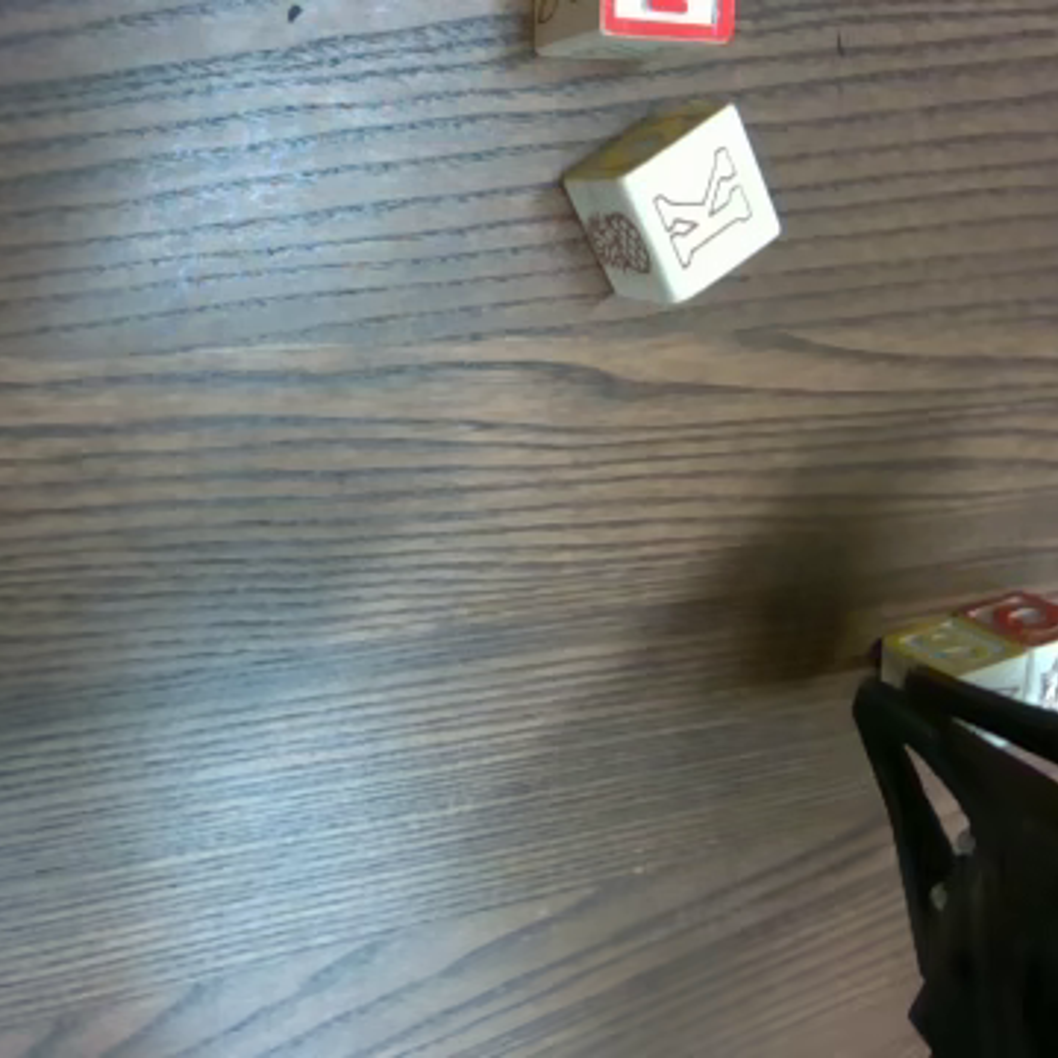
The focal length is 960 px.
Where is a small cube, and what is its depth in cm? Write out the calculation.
Pixel: (671, 195)
Endpoints: (591, 247), (757, 164)
Apparent span = sqrt((757 - 591)^2 + (247 - 164)^2) = 186 px
Actual span ≈ 3.9 cm
Depth = focal length * actual span / apparent span = 960 * 3.9 / 186 = 20.1 cm
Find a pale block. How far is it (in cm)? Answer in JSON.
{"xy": [1056, 633], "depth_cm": 28.8}
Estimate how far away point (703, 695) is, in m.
0.279
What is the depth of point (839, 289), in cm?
25.2
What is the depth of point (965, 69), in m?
0.245
